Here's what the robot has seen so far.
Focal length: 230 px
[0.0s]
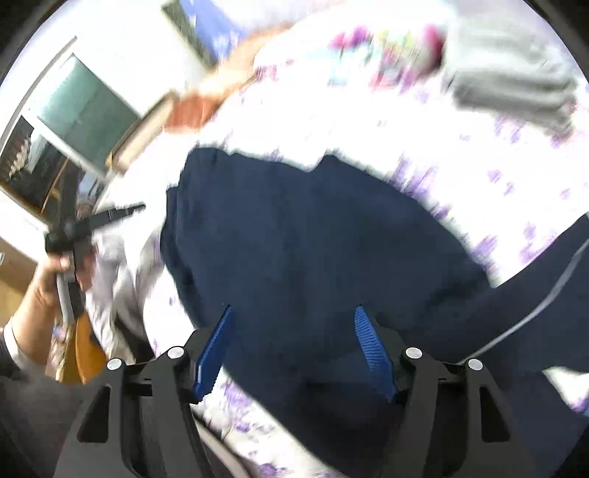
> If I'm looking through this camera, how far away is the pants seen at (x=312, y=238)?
21.1 centimetres
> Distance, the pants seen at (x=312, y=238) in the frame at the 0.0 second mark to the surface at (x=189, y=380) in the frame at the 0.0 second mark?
16.8 centimetres
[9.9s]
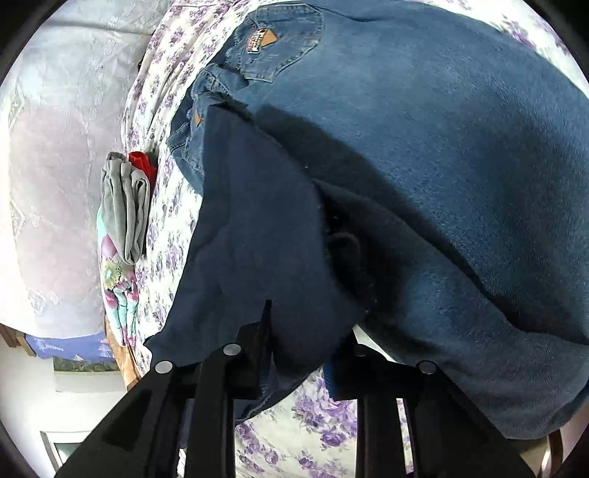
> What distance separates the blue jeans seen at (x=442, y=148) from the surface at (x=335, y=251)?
7.0 centimetres
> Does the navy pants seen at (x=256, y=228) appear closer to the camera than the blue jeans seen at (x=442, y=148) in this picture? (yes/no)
no
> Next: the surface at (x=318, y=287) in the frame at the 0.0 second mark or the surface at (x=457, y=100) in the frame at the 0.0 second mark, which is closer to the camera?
the surface at (x=318, y=287) in the frame at the 0.0 second mark
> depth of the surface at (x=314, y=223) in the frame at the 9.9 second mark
10.3 centimetres
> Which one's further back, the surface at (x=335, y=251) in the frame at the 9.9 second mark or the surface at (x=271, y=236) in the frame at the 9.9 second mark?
the surface at (x=271, y=236) in the frame at the 9.9 second mark
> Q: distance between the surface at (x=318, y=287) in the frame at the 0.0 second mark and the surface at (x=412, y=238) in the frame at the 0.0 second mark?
8.9 centimetres
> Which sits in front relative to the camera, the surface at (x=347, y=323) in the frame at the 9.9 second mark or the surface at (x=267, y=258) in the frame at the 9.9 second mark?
the surface at (x=347, y=323) in the frame at the 9.9 second mark
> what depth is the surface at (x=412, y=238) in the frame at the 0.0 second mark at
16.4 centimetres
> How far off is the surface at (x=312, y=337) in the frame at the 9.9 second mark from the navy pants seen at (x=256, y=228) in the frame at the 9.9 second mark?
7.7 centimetres
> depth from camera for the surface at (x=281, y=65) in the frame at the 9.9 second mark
15.1 centimetres
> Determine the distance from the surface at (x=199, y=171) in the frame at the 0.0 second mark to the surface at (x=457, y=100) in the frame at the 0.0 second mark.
43.0 centimetres
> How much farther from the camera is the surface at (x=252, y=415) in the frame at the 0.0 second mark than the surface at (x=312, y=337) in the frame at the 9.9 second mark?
7.7 centimetres
